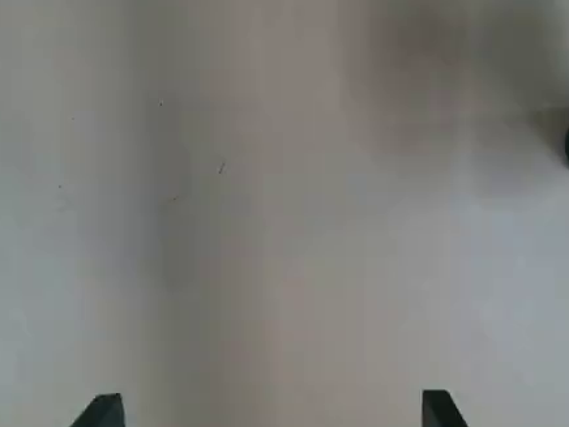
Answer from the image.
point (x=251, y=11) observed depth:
57.9 cm
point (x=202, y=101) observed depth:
59.4 cm
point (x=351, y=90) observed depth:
59.1 cm
